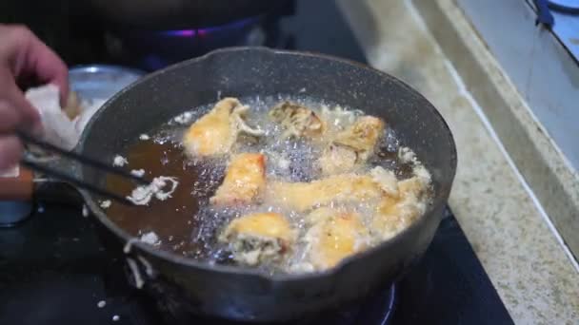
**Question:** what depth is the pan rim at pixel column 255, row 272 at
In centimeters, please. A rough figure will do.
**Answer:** 67 centimeters

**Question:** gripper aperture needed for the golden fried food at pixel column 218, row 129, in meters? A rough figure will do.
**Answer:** 0.04 meters

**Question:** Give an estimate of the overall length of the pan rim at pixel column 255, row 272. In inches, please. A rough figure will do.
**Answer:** 10 inches

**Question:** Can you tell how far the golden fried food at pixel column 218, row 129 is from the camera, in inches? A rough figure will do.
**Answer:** 34 inches

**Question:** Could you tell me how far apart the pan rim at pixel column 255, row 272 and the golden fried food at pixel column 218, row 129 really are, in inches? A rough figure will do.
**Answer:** 9 inches

